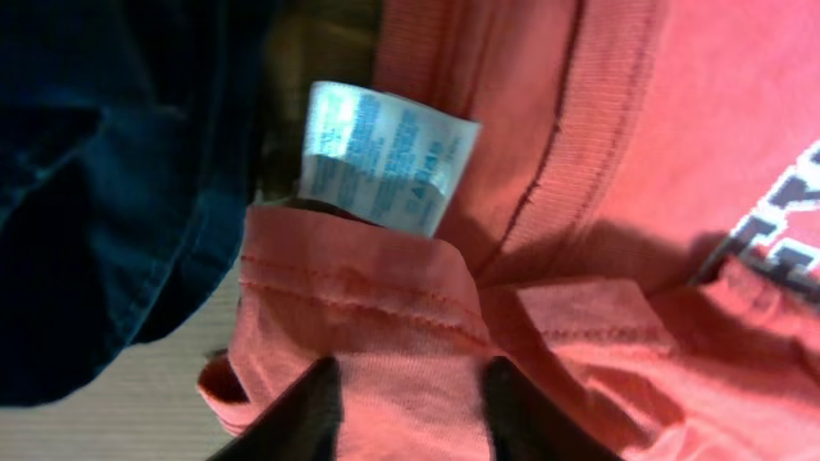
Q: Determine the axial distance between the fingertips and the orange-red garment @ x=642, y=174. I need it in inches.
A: The orange-red garment @ x=642, y=174 is 1.1 in ahead.
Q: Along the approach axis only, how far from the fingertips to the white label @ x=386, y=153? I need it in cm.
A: Estimated 2.2 cm.
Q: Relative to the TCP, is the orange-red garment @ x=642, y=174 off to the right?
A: yep
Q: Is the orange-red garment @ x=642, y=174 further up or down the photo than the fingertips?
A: The orange-red garment @ x=642, y=174 is further up in the photo.
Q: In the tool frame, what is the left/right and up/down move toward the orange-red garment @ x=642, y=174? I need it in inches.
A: Shift 2.3 in to the right and 1.6 in up.
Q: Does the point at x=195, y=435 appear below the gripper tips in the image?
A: Yep.
